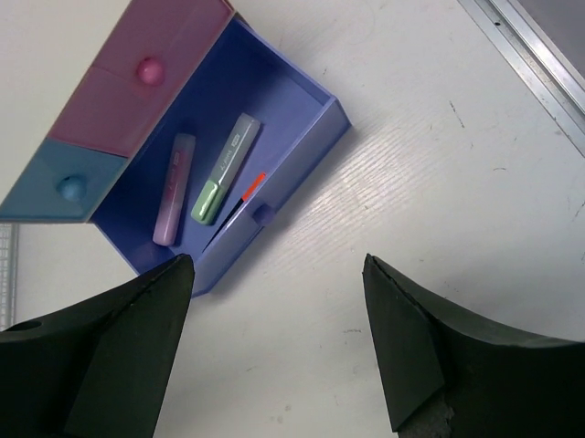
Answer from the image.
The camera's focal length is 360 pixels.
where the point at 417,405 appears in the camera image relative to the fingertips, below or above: Below
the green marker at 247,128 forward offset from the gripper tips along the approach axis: 21.0 cm
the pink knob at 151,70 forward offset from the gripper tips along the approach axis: 16.3 cm
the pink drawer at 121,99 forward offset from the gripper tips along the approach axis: 15.4 cm
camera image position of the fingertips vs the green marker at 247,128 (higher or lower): Lower
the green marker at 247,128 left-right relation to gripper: Left
